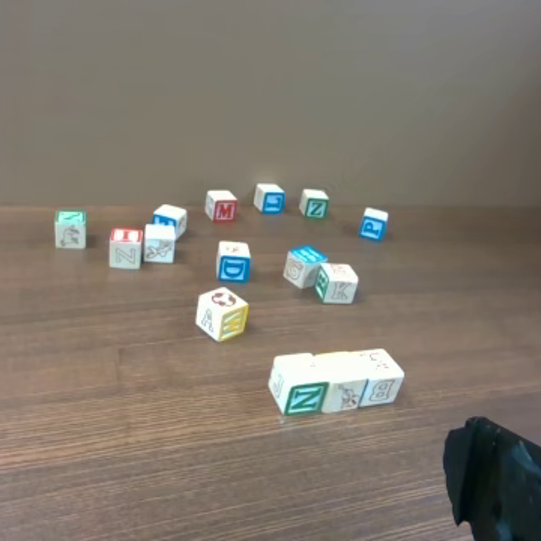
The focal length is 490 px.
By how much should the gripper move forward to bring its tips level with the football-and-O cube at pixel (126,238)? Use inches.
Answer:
14.7 in
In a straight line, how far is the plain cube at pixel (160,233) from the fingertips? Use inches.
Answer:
16.0 in
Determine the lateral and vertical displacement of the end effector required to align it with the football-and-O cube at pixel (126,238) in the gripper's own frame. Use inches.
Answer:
3.9 in to the left, then 4.3 in down
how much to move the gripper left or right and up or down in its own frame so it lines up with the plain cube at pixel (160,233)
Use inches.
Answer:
2.6 in to the left, then 4.3 in down
